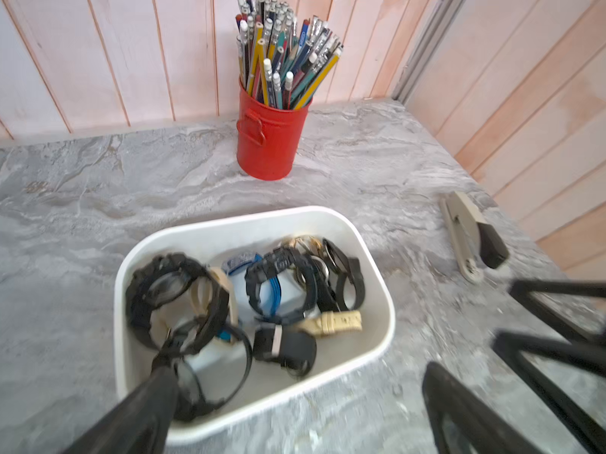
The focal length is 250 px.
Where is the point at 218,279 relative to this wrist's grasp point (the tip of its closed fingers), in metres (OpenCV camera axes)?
(-0.074, -0.009, 0.132)

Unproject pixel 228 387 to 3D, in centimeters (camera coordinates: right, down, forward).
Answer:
(-7.0, 14.3, 23.7)

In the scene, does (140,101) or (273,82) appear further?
(140,101)

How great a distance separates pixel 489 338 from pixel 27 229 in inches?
22.39

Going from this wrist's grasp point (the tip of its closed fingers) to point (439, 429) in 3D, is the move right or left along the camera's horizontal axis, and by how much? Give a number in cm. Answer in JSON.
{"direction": "right", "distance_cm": 4.7}

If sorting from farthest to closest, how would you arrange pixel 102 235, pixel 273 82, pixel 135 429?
pixel 102 235 → pixel 273 82 → pixel 135 429

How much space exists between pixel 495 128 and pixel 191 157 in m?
0.590

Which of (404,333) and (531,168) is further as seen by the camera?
(531,168)

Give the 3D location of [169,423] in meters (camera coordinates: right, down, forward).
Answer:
(-0.047, 0.064, 0.087)

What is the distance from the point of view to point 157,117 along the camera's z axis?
41.6 centimetres

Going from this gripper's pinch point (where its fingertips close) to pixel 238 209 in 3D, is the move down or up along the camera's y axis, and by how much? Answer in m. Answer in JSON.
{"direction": "up", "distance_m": 0.075}

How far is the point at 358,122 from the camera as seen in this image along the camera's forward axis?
534mm

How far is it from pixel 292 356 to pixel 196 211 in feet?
0.706

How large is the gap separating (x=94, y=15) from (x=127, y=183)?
18.5 centimetres

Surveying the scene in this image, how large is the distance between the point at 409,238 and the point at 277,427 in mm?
297

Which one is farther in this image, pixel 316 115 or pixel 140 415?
pixel 316 115

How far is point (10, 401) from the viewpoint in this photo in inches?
7.80

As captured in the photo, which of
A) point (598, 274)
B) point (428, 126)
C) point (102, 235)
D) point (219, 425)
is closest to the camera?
point (219, 425)

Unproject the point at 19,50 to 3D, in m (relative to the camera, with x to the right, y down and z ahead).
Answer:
(-0.325, -0.190, 0.290)

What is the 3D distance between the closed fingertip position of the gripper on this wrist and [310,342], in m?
0.133

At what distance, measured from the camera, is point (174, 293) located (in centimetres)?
22.3

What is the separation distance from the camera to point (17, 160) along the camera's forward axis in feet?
1.009

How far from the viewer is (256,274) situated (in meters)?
0.235

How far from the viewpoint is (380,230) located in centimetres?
39.3

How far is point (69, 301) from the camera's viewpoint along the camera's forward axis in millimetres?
245

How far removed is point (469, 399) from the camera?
2.92 inches

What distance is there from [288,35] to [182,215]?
225 millimetres
